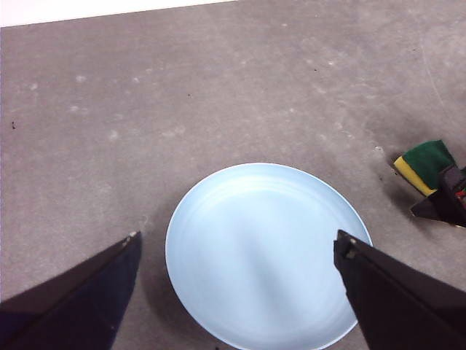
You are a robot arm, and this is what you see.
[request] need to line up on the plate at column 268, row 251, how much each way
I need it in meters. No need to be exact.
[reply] 0.03 right, then 0.12 down
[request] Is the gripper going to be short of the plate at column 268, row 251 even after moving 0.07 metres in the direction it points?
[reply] Yes
